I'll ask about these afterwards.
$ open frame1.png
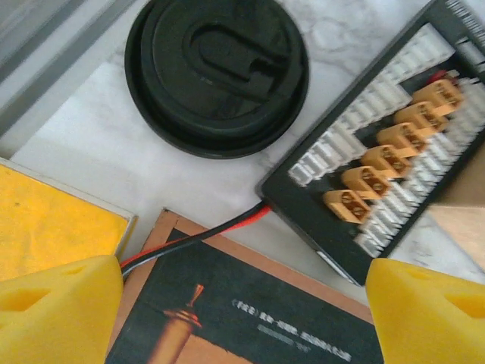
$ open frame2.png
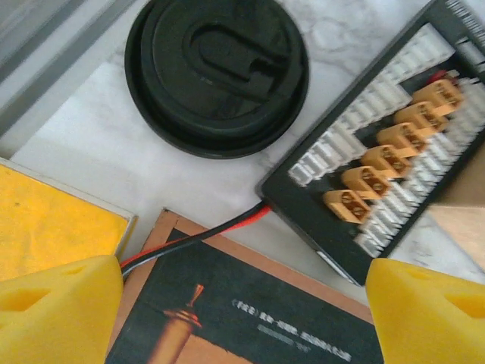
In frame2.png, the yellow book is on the left.
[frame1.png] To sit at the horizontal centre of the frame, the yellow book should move right.
